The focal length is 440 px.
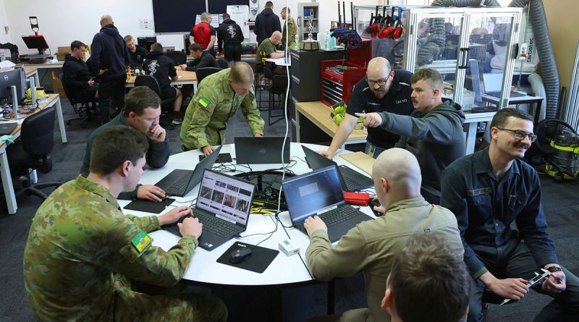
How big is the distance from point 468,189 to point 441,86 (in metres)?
0.84

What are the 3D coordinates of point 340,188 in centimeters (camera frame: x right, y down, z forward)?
(27, 15, 235)

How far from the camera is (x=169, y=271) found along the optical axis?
1729 mm

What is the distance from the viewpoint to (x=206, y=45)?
888 cm

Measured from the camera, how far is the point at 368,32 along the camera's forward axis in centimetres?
432

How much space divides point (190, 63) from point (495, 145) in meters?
6.25

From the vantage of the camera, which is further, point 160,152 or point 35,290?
point 160,152

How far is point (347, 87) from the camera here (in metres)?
4.04

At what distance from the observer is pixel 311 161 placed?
8.89ft

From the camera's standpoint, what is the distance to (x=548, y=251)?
219 centimetres

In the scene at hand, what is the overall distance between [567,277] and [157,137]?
2.38m

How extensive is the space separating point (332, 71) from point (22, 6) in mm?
7991

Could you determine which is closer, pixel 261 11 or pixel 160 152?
pixel 160 152

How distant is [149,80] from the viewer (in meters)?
5.80

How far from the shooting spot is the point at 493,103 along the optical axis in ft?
15.9

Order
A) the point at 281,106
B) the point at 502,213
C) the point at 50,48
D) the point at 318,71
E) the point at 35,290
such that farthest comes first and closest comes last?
the point at 50,48
the point at 281,106
the point at 318,71
the point at 502,213
the point at 35,290

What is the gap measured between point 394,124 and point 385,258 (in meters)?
1.11

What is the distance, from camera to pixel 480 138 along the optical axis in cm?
555

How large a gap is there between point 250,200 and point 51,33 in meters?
9.30

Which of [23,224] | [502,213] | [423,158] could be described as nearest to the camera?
[502,213]

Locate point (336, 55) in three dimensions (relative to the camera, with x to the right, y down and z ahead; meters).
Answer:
(0.49, -1.10, 4.61)

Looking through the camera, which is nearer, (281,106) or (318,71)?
(318,71)

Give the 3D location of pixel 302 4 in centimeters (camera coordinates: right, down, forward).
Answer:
(25, -307, 873)
